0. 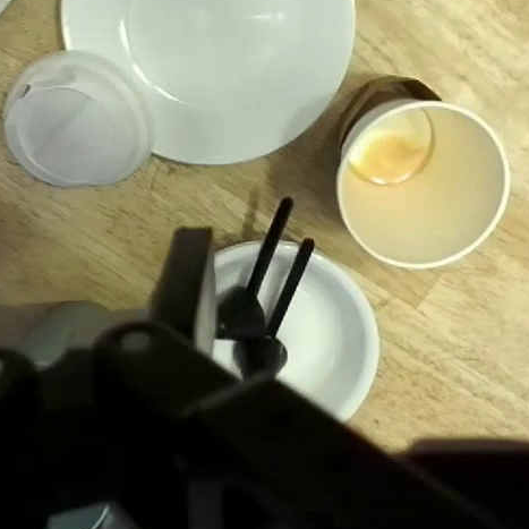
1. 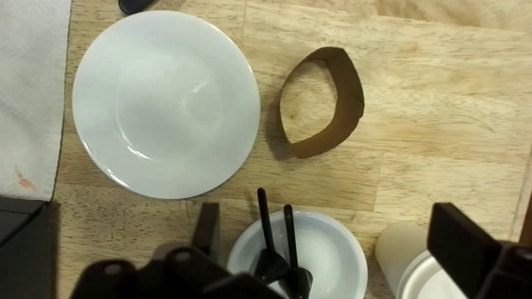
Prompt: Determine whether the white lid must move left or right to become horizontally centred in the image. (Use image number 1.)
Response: Left.

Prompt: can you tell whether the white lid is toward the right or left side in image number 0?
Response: Left.

